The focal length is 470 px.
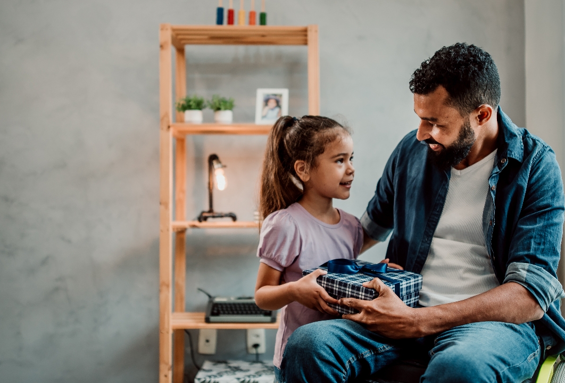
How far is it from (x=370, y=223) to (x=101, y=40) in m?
1.64

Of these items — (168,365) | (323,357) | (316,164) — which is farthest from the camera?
(168,365)

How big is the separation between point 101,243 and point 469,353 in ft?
6.08

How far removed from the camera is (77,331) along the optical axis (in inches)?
91.9

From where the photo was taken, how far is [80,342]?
2.33 m

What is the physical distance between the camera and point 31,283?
2.34m

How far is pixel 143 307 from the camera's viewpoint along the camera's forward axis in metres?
2.32

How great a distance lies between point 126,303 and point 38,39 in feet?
4.49

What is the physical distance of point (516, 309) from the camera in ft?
3.69

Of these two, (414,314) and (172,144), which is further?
(172,144)

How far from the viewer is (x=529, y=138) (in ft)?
4.28

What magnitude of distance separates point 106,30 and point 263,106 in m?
0.90

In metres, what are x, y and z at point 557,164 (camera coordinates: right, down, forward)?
(0.75, -0.07, 1.25)

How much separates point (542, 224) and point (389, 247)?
48cm

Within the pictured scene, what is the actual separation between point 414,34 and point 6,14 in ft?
6.59

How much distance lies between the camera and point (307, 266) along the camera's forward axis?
4.36 feet

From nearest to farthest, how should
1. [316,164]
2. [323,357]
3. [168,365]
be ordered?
[323,357] → [316,164] → [168,365]

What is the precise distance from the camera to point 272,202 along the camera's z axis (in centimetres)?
146

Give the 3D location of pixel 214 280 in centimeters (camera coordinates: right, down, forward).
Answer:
(-33, 44, 232)

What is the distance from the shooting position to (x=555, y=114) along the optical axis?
1.92 m

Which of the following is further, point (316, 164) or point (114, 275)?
point (114, 275)

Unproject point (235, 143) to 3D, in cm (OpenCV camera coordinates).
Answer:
(-23, -24, 231)

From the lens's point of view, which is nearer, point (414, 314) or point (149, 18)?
point (414, 314)
